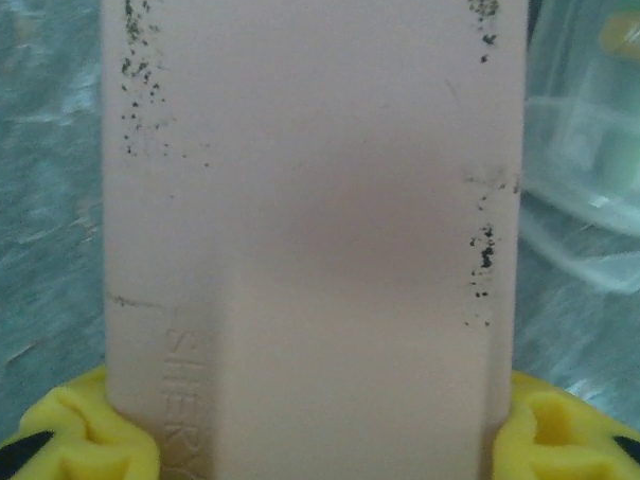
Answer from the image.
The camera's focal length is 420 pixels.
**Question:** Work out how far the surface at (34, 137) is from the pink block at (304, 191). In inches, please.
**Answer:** 3 inches

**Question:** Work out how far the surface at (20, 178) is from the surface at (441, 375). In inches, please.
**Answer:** 4 inches

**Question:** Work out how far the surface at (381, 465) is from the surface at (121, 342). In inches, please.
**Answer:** 2 inches

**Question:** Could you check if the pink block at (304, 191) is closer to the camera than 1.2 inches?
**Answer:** no

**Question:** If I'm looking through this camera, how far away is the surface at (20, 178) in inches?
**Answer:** 4 inches

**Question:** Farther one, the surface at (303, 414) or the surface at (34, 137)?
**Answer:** the surface at (34, 137)

